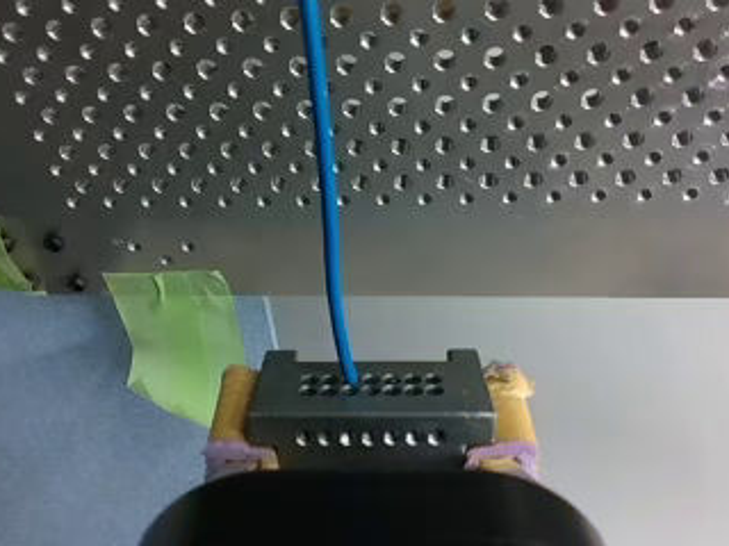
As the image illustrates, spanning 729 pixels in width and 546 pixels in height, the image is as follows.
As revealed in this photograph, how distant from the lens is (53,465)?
51.8cm

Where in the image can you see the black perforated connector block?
(370, 431)

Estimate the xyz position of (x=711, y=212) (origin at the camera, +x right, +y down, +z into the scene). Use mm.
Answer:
(161, -28, 320)

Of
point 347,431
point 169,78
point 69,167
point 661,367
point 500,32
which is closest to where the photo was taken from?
point 347,431

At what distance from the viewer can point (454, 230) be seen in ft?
1.12

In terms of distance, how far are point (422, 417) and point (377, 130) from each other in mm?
223

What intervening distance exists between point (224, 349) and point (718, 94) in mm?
283

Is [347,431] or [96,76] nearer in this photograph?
[347,431]

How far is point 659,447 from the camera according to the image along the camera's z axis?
1.549 feet

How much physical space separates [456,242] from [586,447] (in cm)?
22.1

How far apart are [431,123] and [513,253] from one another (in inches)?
3.40

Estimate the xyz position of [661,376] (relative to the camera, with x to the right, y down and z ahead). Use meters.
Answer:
(0.181, 0.063, 0.417)

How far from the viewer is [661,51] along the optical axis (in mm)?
270

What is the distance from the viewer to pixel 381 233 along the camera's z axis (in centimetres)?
34.8

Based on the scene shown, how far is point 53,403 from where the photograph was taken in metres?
0.49

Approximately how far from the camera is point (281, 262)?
368 mm

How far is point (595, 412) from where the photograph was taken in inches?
17.75

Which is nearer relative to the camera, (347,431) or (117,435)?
(347,431)
